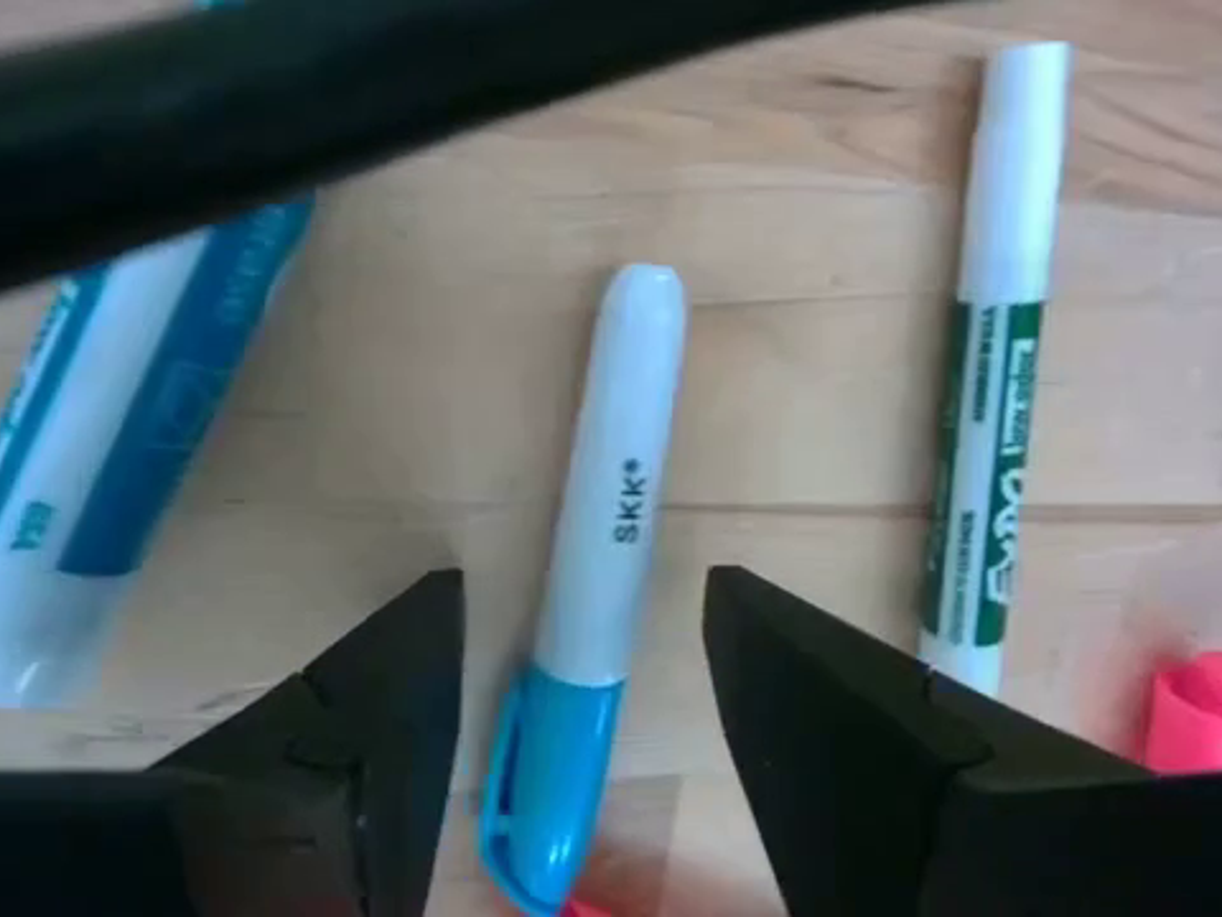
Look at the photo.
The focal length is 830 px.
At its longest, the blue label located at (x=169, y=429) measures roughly 4 cm.
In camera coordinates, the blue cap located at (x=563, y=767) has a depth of 9 cm.
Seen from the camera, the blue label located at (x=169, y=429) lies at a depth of 7 cm.
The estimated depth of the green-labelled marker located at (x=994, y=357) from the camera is 9 cm.
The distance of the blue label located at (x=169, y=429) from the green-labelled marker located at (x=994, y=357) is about 9 cm.
